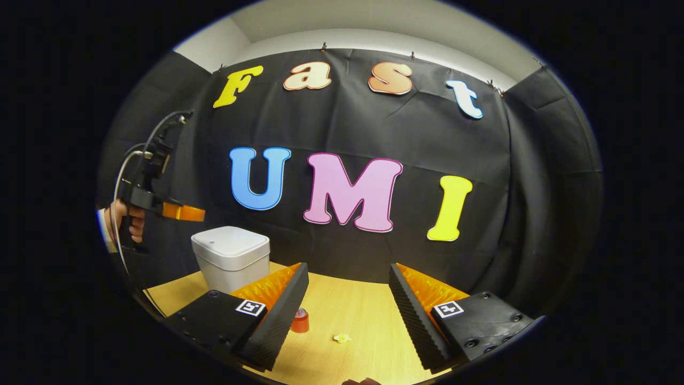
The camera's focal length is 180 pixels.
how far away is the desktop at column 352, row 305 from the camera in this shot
roughly 0.557 m
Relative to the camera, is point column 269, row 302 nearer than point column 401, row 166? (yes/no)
yes
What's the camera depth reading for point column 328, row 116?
roughly 0.622 m
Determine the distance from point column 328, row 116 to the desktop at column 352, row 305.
roughly 0.866 m
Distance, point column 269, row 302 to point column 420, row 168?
roughly 0.664 m
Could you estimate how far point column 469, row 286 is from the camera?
roughly 0.637 m
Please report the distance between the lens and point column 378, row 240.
roughly 0.660 m
